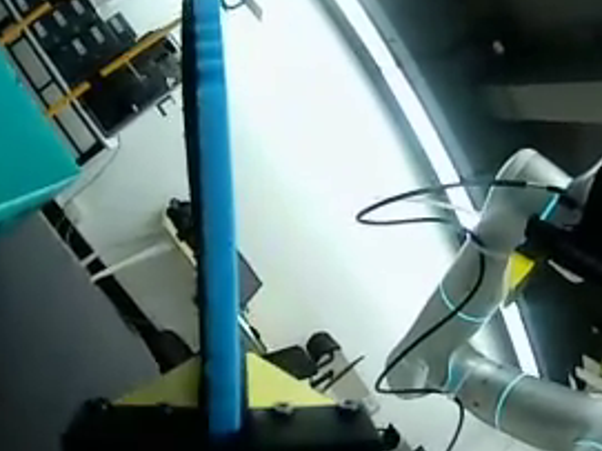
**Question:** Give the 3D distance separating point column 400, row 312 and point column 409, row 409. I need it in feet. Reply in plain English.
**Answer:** I'd say 3.2 feet.

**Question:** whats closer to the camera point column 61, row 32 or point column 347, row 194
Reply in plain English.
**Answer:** point column 61, row 32

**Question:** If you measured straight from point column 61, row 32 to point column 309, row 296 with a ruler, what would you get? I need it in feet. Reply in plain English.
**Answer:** About 8.1 feet, straight-line.

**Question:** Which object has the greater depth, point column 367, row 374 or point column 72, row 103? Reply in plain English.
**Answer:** Point column 367, row 374.

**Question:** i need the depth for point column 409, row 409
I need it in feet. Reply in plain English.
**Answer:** 12.6 feet from the camera.

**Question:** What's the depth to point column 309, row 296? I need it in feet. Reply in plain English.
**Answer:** Maybe 11.2 feet.

